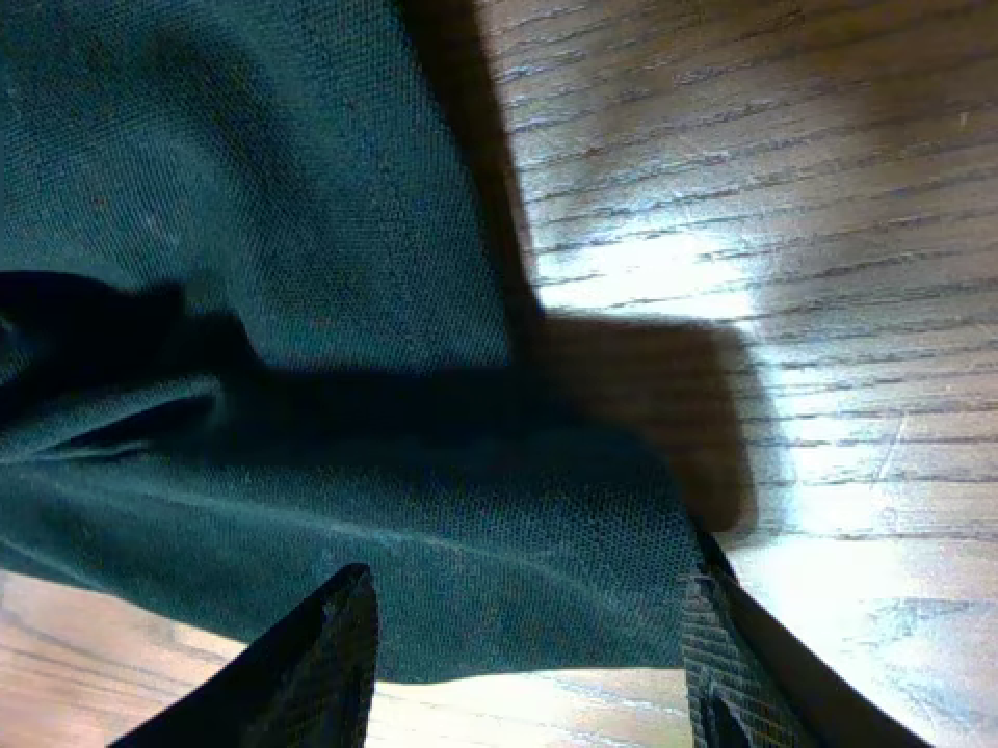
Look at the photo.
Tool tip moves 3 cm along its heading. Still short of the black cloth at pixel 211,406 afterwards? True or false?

true

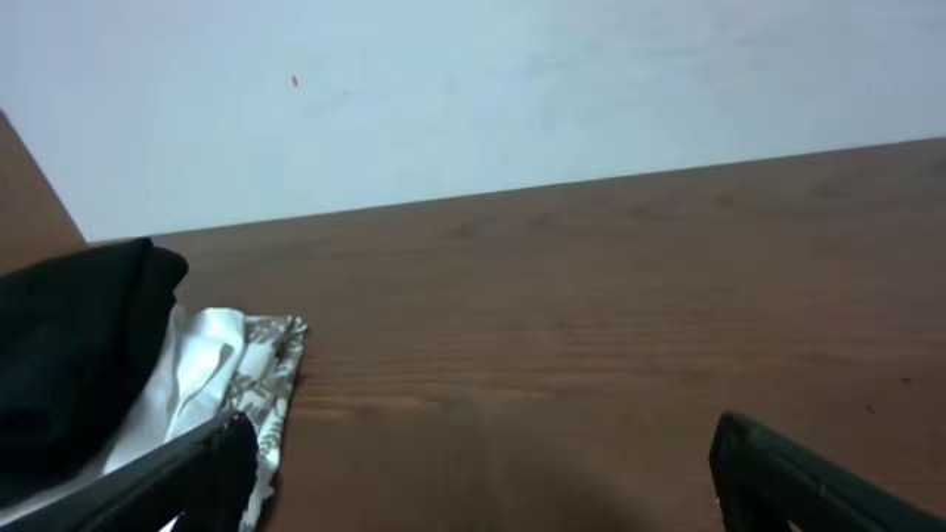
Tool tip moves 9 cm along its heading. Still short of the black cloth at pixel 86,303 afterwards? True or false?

true

